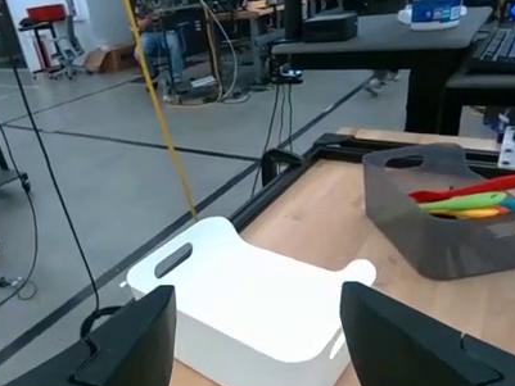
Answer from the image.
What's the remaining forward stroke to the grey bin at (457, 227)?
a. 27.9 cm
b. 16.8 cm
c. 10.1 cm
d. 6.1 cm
a
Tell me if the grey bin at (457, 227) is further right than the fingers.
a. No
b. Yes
b
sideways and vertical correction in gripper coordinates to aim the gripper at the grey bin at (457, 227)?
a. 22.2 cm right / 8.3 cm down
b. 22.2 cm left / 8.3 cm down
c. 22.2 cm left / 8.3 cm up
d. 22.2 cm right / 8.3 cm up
a
